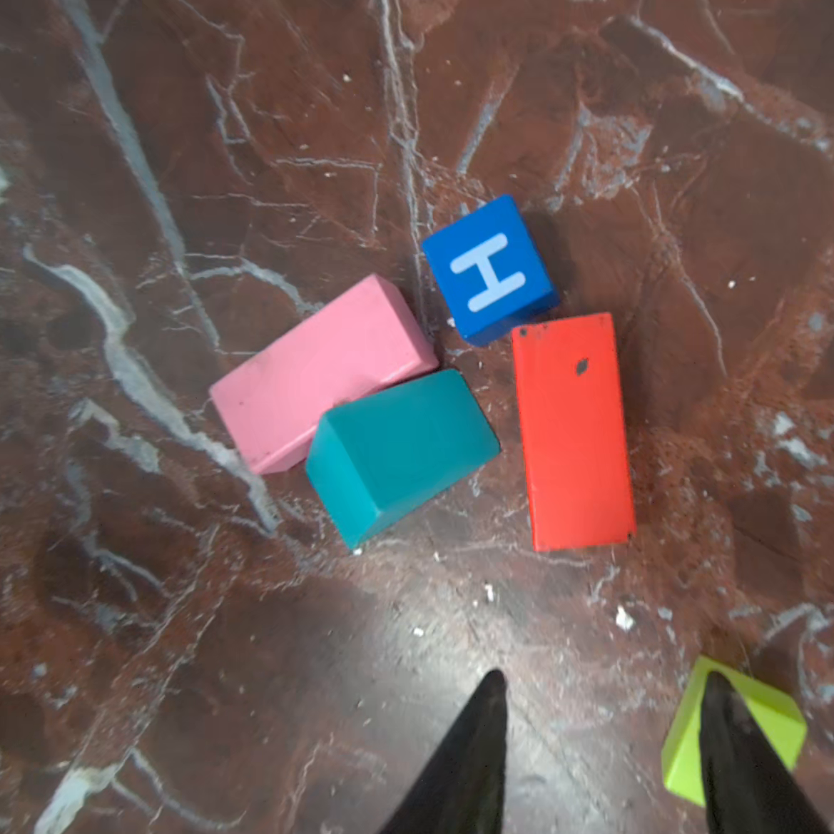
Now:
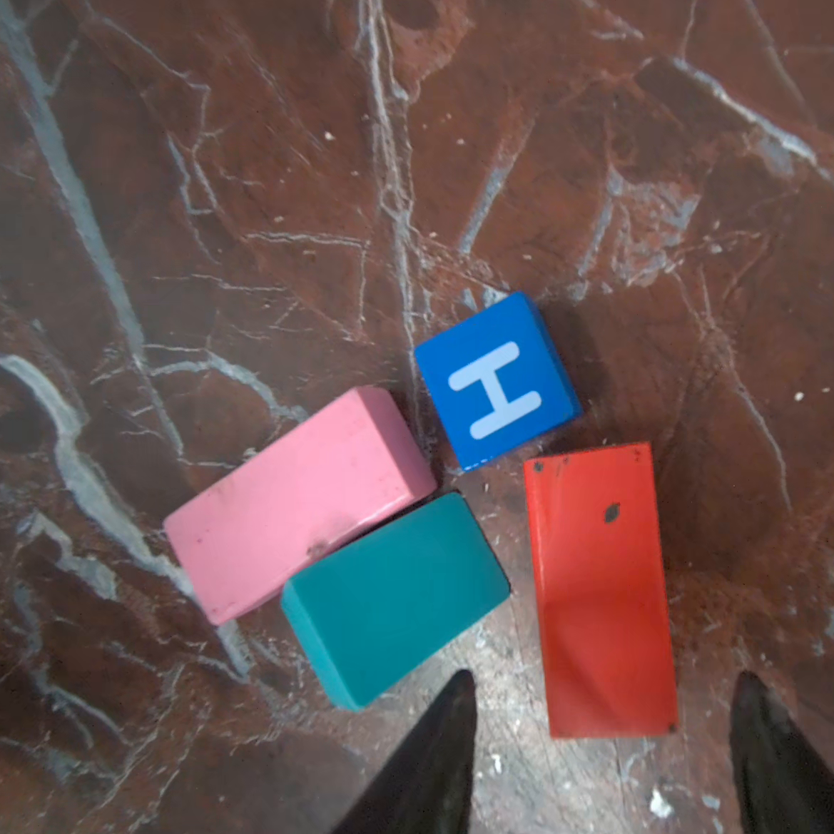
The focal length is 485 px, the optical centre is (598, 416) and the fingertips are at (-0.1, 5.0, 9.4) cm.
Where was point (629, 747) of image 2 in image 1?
[599, 572]
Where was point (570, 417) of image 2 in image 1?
[549, 296]
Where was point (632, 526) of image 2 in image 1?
[598, 376]
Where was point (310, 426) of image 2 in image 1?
[333, 306]
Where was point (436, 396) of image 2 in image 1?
[440, 279]
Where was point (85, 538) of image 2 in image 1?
[131, 420]
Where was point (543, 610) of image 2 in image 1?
[528, 446]
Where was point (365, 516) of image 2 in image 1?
[382, 377]
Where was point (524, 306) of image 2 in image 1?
[511, 204]
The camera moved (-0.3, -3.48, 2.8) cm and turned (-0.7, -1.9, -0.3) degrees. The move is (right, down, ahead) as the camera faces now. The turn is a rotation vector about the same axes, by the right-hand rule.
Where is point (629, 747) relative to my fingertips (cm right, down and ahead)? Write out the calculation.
Same point in image 1: (599, 572)
Lens distortion: small
With the camera's turn undone = (599, 572) rotated by (0.7, 1.9, 0.3) degrees = (614, 566)
Parallax in y = 566 - 747 = -181 px
Pixels from centre = 566 - 416 = 150 px
Depth = (focal length * move down - pixels from centre * move ahead) / parallax = (485 * (-3.48) - 150 * 2.8) / (-181) = (-1687.8 - 420) / (-181) = -2107.8 / (-181) = 11.6 cm
Right of the camera: about 0.8 cm
Down from the camera: about 7.4 cm
From the fingertips = (right, down, depth) - fingertips = (0.8, 7.4, 11.6) - (-0.1, 5.0, 9.4) = (0.9, 2.4, 2.2) cm
Is that point where the fingertips would close? no
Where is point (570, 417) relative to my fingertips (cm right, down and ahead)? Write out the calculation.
Same point in image 1: (549, 296)
Lens distortion: small
With the camera's turn undone = (549, 296) rotated by (0.7, 1.9, 0.3) degrees = (566, 290)
Parallax in y = 290 - 417 = -127 px
Pixels from centre = 290 - 416 = -126 px
Depth = (focal length * move down - pixels from centre * move ahead) / parallax = (485 * (-3.48) - (-126) * 2.8) / (-127) = (-1687.8 - (-352.8)) / (-127) = -1335 / (-127) = 10.5 cm
Right of the camera = (x - centre x) * depth / focal length = (570 - 598) * 10.5 / 485 = -0.6 cm
Down from the camera = (y - centre y) * depth / focal length = (417 - 416) * 10.5 / 485 = 0.0 cm
From the fingertips = (right, down, depth) - fingertips = (-0.6, 0.0, 10.5) - (-0.1, 5.0, 9.4) = (-0.5, -5.0, 1.1) cm
Is that point where the fingertips would close? no
